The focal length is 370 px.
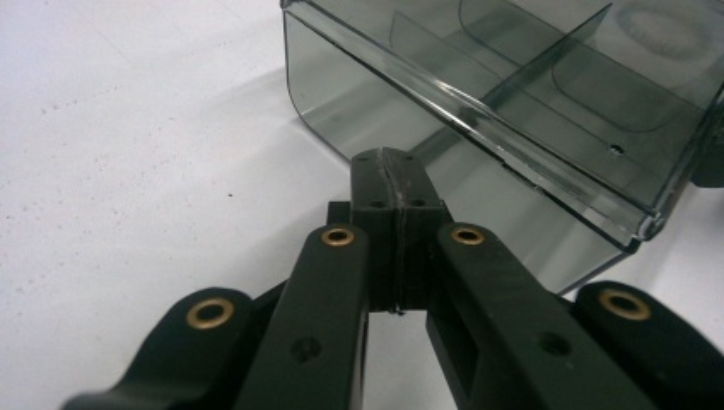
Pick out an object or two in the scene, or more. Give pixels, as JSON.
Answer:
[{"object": "box", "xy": [513, 103]}]

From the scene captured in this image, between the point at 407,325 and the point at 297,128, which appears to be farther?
the point at 297,128

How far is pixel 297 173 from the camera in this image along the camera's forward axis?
138mm

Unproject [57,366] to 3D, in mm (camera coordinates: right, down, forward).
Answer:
(-76, 40, 91)

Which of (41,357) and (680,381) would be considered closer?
(680,381)

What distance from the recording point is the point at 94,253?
0.109m

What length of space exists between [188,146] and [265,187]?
34mm

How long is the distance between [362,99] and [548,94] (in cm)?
11.6

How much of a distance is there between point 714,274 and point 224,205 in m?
0.184

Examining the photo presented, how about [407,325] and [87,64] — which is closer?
[407,325]

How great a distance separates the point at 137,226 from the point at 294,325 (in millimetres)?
87

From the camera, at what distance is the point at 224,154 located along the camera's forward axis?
138 millimetres

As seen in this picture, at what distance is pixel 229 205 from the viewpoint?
12.5 cm

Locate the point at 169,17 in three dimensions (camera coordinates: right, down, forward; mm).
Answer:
(-94, -92, 180)

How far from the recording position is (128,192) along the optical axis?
123 mm

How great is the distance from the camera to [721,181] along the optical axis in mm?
127

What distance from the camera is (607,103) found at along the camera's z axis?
0.614ft

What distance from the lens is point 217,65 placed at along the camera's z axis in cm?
16.6
